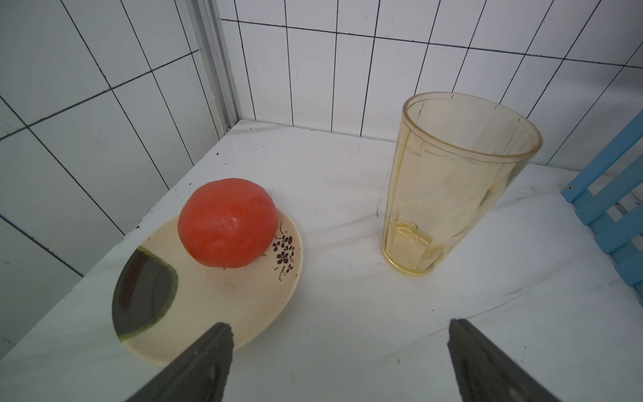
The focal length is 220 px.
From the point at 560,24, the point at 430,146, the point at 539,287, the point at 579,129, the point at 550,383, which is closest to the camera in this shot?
the point at 430,146

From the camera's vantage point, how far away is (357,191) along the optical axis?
0.29 metres

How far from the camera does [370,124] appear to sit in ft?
1.33

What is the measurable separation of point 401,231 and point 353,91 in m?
0.27

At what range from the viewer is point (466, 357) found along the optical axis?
0.08m

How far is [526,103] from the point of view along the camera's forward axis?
1.115 feet

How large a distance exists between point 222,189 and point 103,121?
0.19 m

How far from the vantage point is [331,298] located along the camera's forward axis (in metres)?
0.20

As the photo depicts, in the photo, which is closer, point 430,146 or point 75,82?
point 430,146

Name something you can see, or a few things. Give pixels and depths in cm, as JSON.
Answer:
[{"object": "red ball", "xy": [228, 222], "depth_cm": 17.0}, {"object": "yellow tumbler", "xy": [459, 180], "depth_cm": 12.8}, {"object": "bowl", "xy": [244, 313], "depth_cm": 18.1}]

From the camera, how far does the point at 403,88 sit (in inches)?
14.18

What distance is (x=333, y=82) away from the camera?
14.75 inches

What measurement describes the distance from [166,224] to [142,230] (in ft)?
0.14

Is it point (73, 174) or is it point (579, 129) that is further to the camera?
point (579, 129)

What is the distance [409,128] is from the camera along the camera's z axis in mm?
138

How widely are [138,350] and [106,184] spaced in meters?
0.20

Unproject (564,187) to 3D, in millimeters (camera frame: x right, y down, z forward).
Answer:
(345, -19, 329)

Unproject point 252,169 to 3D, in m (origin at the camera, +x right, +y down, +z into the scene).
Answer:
(-0.108, -0.042, 0.316)
